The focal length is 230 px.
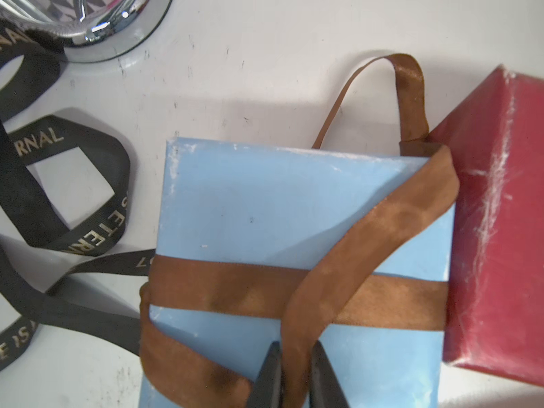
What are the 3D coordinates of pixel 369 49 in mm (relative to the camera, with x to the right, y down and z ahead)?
(84, -124, 199)

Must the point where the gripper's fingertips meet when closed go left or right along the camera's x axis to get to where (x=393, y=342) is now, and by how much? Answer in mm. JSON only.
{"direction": "right", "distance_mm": 50}

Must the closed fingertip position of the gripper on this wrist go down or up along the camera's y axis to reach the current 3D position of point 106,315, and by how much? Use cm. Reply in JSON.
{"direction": "down", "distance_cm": 2.5}

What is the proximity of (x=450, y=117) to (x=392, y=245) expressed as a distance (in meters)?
0.103

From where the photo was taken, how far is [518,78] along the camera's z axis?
107 millimetres

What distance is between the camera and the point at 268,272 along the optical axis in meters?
0.098

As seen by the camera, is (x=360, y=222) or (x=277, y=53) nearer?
(x=360, y=222)

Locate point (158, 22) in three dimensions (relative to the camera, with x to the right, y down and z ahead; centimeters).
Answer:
(-9.7, -14.5, 20.3)

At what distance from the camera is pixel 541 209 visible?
101mm

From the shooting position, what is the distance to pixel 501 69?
0.362ft

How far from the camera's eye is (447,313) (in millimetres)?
103

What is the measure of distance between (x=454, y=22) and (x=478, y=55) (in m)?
0.034

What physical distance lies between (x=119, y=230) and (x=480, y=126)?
0.781 feet

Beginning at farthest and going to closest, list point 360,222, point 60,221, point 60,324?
point 60,221
point 60,324
point 360,222

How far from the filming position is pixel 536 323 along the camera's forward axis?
0.096m

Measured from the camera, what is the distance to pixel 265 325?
3.78 inches

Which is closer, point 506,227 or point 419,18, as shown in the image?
point 506,227

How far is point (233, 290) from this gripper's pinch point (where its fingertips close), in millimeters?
27

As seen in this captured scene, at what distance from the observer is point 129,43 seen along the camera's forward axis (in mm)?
198

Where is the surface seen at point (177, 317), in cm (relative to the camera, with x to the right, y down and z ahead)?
(-4.0, 4.6, 9.7)

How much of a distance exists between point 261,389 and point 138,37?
0.250m

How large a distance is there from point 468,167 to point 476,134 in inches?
0.66

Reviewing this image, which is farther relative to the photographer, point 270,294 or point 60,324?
point 60,324

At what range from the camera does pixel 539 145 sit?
10.3 centimetres

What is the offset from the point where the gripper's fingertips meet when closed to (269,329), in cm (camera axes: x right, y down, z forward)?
(-0.3, -0.4, 0.2)

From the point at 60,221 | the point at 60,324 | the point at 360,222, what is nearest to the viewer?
the point at 360,222

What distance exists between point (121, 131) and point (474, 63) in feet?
0.999
